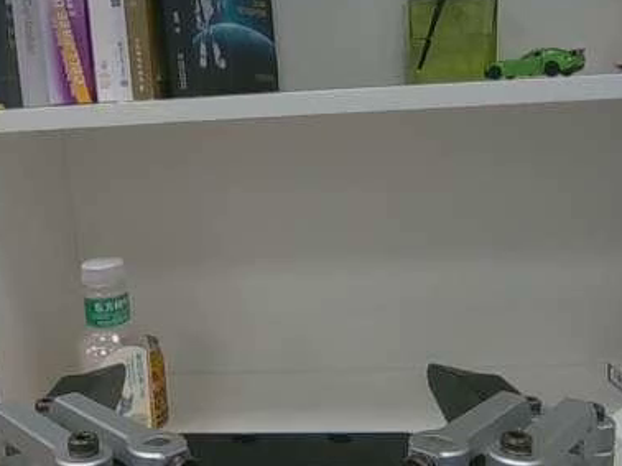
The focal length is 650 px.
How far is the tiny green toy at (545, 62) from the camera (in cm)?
48.9
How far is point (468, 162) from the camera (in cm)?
70.4
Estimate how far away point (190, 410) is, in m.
0.69
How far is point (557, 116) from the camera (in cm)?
68.5
